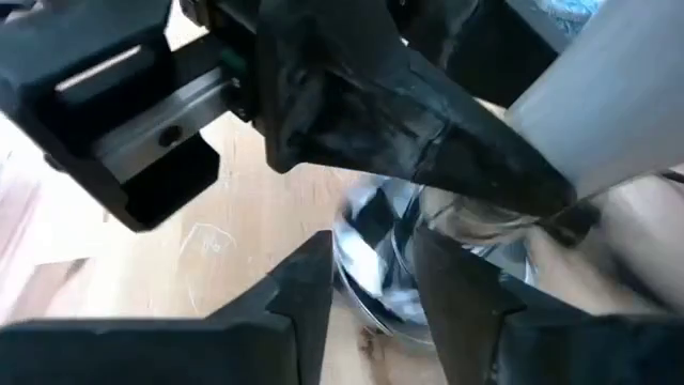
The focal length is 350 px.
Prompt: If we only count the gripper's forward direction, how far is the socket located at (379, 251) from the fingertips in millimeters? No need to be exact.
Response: ~68 mm

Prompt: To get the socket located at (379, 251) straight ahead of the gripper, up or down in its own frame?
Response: down

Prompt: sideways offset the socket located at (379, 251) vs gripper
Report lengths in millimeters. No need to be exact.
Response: 10 mm right

